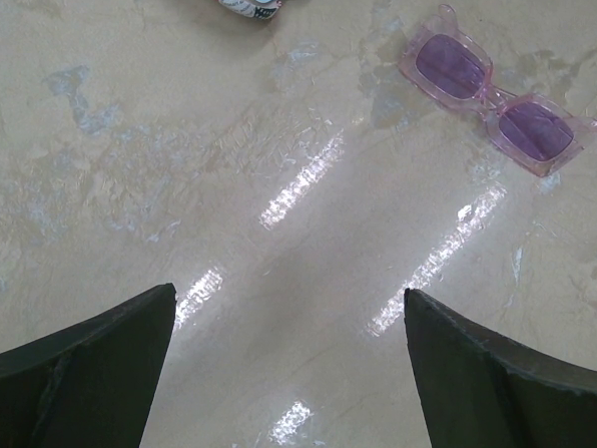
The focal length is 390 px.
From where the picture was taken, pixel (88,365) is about 0.089 m away.
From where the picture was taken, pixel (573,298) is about 0.282 m away.
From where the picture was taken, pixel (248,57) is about 0.296 m away.
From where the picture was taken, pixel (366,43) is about 0.299 m away.
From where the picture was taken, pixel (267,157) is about 0.289 m away.
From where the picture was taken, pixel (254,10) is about 0.260 m away.
